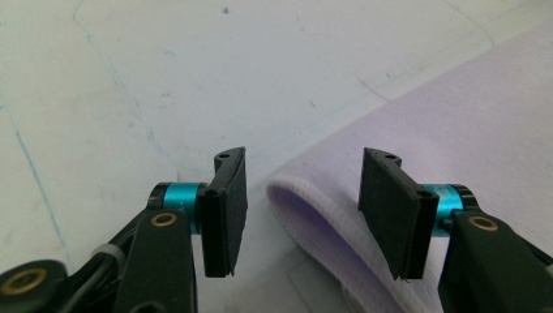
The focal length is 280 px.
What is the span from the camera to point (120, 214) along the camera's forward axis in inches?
4.98

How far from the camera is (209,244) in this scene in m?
0.074

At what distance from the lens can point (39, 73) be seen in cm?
15.9

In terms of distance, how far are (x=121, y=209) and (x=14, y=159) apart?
0.191ft

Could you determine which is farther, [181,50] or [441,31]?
[441,31]

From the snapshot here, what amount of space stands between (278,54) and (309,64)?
0.89 inches

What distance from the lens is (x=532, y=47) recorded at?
0.798 ft

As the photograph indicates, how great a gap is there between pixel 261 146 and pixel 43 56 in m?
0.141

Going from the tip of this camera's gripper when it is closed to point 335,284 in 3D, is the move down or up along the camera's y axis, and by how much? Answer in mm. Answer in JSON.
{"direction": "down", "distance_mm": 45}

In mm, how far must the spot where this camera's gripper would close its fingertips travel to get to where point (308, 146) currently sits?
48

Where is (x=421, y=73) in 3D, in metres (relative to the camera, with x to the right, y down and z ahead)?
(0.106, -0.059, 0.203)

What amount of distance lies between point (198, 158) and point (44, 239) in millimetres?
72

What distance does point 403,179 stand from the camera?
0.081m

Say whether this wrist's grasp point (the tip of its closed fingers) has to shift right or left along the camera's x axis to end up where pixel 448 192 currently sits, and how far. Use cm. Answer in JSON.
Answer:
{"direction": "right", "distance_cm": 3.8}

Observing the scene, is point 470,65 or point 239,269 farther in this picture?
point 470,65

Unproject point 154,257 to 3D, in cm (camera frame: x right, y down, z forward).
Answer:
(-2.4, 2.0, 5.6)

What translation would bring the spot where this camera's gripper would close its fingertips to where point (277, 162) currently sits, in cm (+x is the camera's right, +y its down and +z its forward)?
(-1.0, -0.3, 3.8)

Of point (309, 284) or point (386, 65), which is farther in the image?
point (386, 65)

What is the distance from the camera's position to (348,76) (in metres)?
0.191

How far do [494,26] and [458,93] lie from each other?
0.112 m

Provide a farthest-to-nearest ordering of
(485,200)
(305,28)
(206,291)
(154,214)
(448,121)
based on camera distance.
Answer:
(305,28)
(448,121)
(485,200)
(206,291)
(154,214)

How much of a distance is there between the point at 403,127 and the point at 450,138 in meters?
0.031

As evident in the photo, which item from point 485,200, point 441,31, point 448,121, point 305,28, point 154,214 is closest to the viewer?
point 154,214

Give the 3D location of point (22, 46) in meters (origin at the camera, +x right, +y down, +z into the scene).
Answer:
(-0.151, -0.065, 0.168)

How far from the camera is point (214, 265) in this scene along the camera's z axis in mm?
75

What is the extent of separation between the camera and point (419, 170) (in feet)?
0.517

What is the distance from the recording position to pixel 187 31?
0.631 feet
